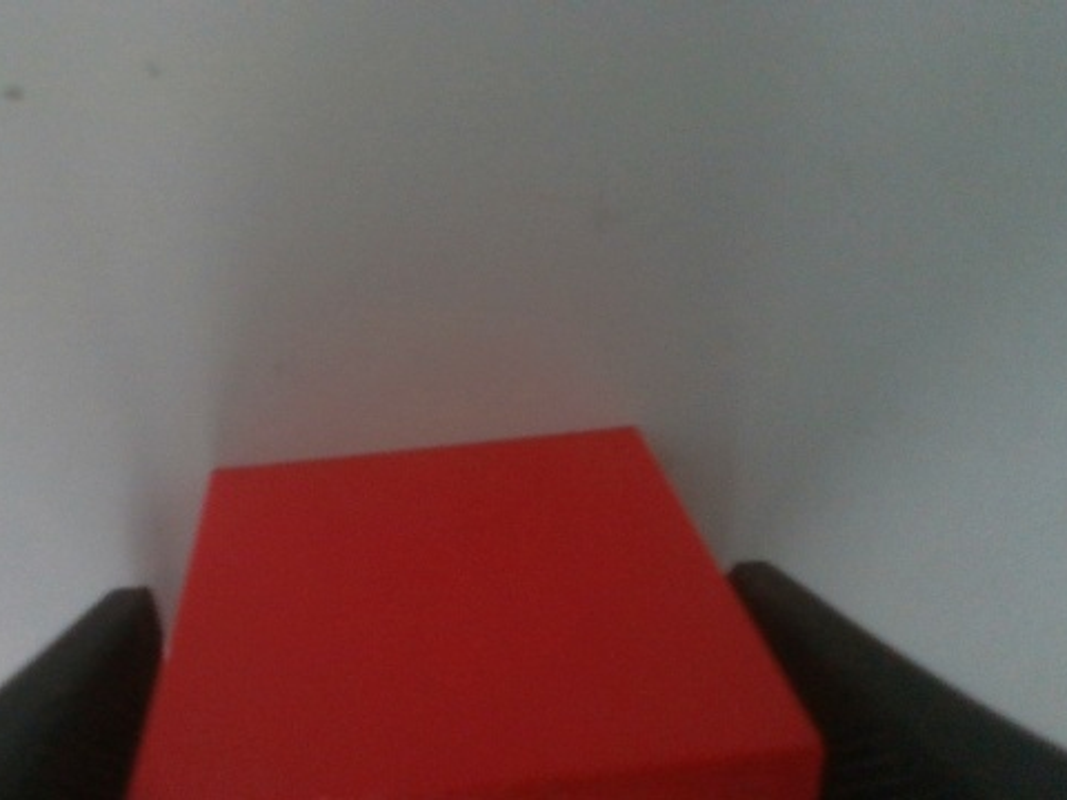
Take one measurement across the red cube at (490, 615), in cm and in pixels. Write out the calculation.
Physical size ≈ 5.5 cm
Opposite edges: (178, 615), (743, 615)
Apparent size = 743 - 178 = 565 px
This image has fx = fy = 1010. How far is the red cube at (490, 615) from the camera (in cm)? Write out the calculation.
Depth = focal length × physical size / apparent size = 1010 × 5.5 / 565 = 9.8 cm
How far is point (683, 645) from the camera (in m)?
0.094
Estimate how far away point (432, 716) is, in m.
0.084
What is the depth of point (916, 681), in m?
0.088
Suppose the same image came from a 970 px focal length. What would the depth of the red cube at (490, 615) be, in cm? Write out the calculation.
Depth = focal length × physical size / apparent size = 970 × 5.5 / 565 = 9.4 cm
